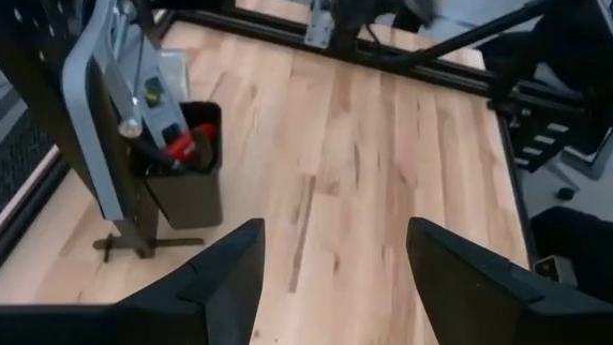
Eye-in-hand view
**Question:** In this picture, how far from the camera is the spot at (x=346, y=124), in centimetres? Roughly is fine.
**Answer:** 66 centimetres.

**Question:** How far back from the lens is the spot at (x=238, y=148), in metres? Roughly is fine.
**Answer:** 0.58 metres.

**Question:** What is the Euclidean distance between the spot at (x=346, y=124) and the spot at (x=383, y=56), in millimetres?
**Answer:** 227 millimetres.

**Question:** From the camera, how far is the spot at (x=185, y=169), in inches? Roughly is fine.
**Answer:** 13 inches.

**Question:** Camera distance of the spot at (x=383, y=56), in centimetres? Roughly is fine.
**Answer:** 78 centimetres.

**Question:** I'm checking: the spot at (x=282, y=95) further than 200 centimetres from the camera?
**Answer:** No.

